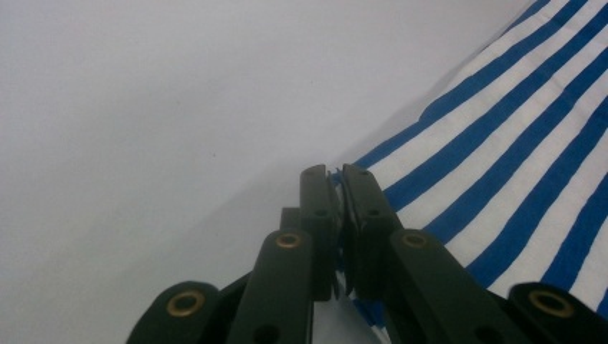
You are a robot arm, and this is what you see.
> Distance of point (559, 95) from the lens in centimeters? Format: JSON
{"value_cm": 17.7}
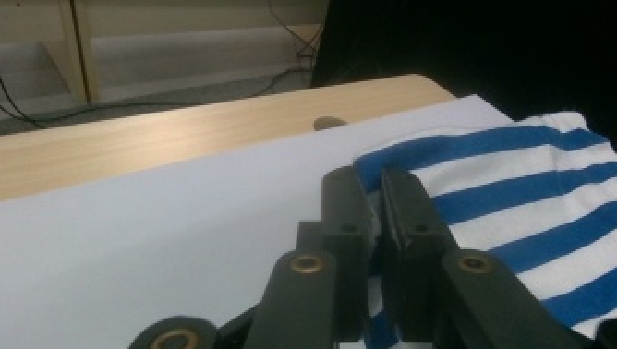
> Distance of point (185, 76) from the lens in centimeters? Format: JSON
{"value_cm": 163.7}
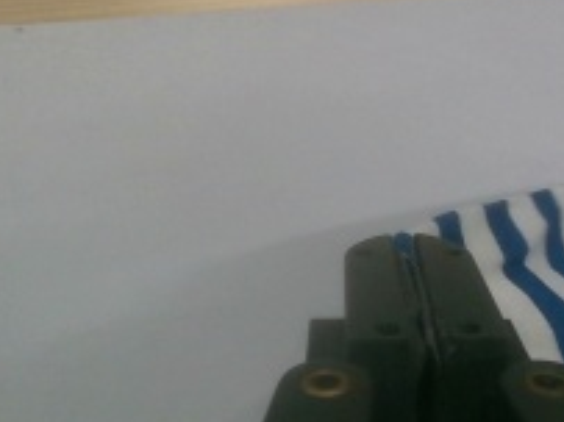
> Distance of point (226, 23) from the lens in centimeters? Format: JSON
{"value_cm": 20.1}
